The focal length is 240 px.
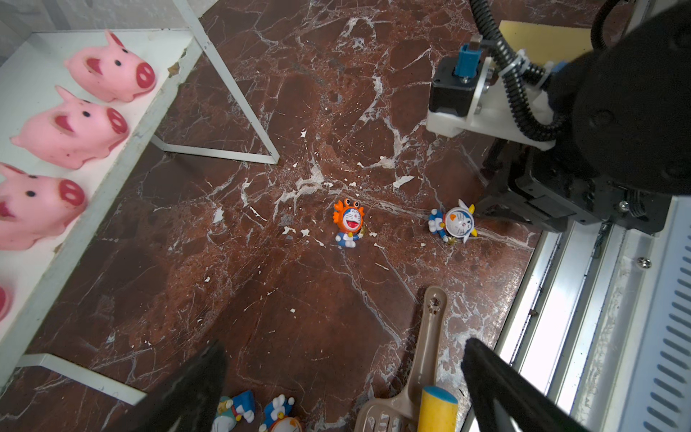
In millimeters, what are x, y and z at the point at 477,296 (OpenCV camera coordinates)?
(131, 76, 239)

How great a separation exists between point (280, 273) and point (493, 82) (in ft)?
0.856

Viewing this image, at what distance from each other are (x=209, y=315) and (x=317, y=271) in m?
0.130

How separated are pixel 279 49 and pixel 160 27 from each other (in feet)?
0.895

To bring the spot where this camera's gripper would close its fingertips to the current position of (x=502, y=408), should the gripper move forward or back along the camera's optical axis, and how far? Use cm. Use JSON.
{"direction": "back", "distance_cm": 2.2}

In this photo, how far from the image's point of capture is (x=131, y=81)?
0.159 m

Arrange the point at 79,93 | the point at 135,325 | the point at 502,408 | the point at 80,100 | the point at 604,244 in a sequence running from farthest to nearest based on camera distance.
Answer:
the point at 135,325, the point at 604,244, the point at 79,93, the point at 80,100, the point at 502,408

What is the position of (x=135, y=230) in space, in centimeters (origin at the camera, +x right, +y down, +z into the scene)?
(-28.7, 2.1, 33.2)

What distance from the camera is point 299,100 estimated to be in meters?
0.379

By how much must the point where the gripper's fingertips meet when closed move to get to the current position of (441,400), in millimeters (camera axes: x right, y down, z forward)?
(70, 74, 80)

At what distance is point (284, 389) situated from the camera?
23.5cm

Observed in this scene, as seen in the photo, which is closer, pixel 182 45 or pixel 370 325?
pixel 182 45

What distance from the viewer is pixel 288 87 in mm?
394

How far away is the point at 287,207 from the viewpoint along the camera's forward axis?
310mm

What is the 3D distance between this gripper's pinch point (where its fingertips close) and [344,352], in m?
0.163

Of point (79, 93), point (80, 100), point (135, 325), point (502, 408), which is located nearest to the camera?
point (502, 408)

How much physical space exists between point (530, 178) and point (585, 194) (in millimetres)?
43

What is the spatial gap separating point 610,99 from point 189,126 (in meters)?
0.474

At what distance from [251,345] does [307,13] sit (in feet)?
1.744

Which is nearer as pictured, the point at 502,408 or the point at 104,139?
the point at 502,408

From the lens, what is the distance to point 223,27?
0.489 m

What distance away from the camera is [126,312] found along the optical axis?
0.951ft

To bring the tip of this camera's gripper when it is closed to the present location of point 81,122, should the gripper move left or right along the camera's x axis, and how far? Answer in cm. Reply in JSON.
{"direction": "left", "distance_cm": 14.8}

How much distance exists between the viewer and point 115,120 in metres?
0.149

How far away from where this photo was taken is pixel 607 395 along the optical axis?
0.197 metres

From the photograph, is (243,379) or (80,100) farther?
(243,379)

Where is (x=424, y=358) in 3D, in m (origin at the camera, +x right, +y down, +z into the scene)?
(0.070, 0.118, 0.214)
